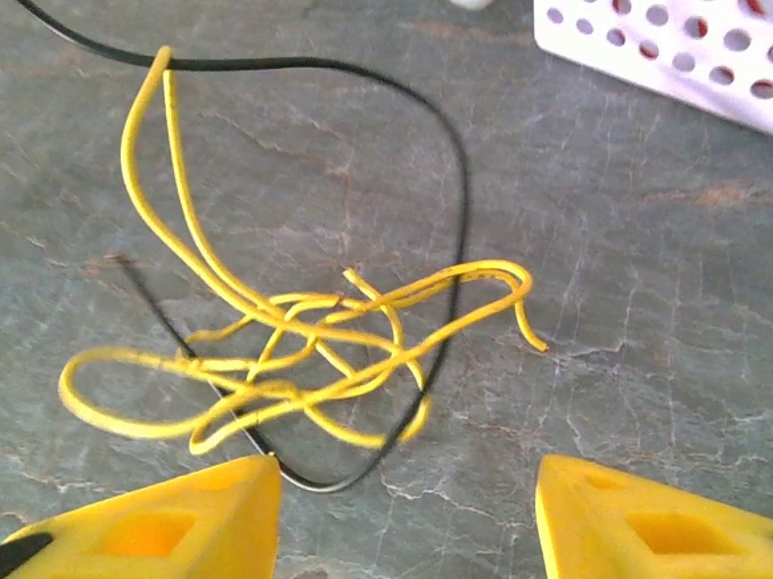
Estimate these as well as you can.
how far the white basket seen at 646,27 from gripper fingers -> 19.4 cm
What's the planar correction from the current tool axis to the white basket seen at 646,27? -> right by 9.2 cm, then up by 7.5 cm
